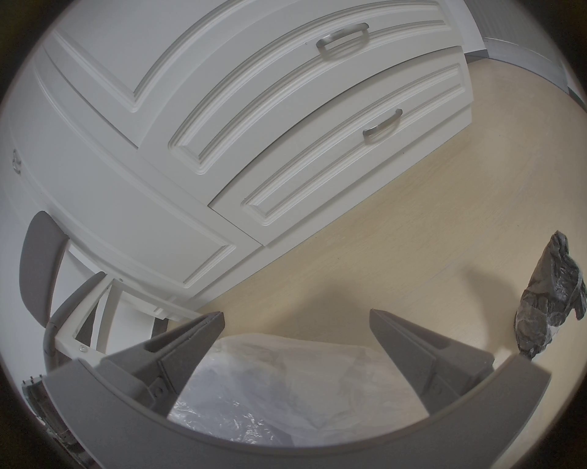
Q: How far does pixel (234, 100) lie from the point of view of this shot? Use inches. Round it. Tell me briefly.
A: Looking through the camera, pixel (234, 100) is about 8 in away.
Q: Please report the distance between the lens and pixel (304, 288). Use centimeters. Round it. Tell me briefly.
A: Along the camera's viewing axis, pixel (304, 288) is 38 cm out.
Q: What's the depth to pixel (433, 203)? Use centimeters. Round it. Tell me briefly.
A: The distance from the camera to pixel (433, 203) is 28 cm.
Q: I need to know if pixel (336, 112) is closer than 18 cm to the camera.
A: Nope.
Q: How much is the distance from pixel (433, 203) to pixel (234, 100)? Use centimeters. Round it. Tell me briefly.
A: Measured in 3D, the distance from pixel (433, 203) to pixel (234, 100) is 44 cm.
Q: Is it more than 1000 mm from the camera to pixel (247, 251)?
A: Nope.
